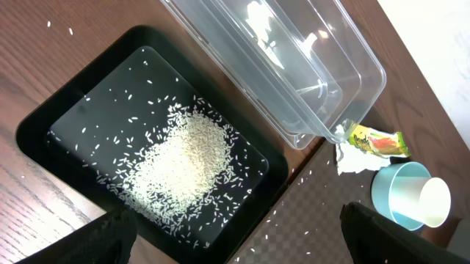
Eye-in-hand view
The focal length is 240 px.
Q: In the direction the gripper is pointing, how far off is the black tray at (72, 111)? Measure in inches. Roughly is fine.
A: Something like 7 in.
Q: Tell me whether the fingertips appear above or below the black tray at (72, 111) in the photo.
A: The fingertips appear below the black tray at (72, 111) in the photo.
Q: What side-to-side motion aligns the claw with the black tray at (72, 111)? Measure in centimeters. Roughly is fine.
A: Roughly 19 cm to the left.
